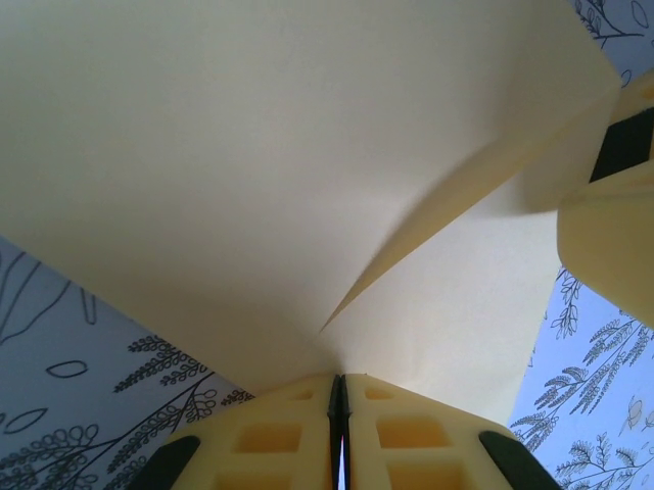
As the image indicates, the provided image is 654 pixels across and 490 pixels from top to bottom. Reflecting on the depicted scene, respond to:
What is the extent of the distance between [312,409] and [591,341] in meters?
0.123

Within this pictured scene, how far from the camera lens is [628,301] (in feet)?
0.212

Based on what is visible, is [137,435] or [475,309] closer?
[137,435]

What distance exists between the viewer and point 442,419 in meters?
0.068

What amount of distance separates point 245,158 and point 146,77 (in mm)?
20

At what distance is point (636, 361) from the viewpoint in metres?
0.166

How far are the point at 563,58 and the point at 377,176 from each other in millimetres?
63

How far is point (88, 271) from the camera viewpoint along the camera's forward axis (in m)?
0.064

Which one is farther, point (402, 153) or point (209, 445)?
point (402, 153)

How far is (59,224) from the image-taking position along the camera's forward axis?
0.061 meters

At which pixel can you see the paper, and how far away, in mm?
(287,174), 76 mm

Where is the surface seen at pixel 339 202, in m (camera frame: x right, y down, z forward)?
(0.002, -0.009, 0.082)

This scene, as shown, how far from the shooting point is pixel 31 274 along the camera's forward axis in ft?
0.200

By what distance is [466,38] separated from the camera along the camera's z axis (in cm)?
8.6

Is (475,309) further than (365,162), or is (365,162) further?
(475,309)

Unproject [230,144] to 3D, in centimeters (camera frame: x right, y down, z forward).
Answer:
(-1.8, -1.8, 7.0)

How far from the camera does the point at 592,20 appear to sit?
0.106 meters

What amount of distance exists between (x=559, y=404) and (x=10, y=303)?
0.543ft
